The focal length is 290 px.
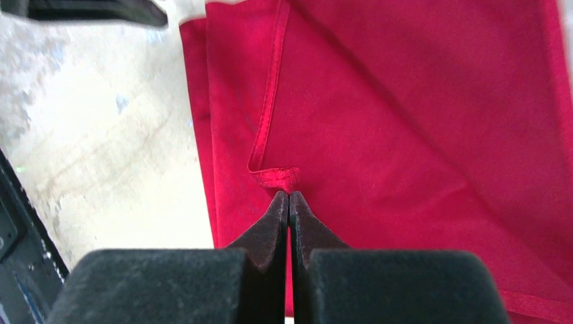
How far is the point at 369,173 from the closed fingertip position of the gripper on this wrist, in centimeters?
6.6

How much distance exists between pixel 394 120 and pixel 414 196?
49mm

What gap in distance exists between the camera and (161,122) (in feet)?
0.850

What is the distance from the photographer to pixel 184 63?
0.237m

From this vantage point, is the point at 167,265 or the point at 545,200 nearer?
the point at 167,265

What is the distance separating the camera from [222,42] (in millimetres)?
225

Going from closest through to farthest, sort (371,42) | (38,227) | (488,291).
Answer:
(488,291)
(371,42)
(38,227)

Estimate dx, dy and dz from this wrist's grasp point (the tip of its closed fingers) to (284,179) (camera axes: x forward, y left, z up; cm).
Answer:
(5.1, 0.3, 0.7)

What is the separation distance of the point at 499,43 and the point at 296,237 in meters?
0.167

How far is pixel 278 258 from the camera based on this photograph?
0.071 m

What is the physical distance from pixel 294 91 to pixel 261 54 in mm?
40

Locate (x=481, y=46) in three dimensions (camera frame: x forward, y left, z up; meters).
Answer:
(0.168, -0.109, 0.069)

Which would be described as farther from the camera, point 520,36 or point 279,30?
point 279,30

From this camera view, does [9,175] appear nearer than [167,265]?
No

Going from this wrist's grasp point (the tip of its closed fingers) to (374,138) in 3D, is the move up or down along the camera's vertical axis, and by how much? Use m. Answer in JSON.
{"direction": "up", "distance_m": 0.034}

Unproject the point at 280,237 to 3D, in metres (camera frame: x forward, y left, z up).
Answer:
(0.088, 0.003, -0.021)

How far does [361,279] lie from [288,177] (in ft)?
0.553

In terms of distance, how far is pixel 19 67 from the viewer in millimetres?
333

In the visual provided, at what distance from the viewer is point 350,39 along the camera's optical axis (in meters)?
0.194

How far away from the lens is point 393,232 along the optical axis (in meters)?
0.186

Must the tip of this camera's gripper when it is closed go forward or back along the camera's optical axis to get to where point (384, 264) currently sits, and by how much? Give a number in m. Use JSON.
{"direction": "back", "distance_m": 0.116}

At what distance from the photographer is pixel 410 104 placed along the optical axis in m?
0.182

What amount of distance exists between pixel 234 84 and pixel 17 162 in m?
0.309

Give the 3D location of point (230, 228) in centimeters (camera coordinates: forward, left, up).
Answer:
(22.4, 4.7, -4.7)

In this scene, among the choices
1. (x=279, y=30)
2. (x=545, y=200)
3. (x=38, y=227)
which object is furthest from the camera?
(x=38, y=227)

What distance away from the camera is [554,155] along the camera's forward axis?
0.511 ft

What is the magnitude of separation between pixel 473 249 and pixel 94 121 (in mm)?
339
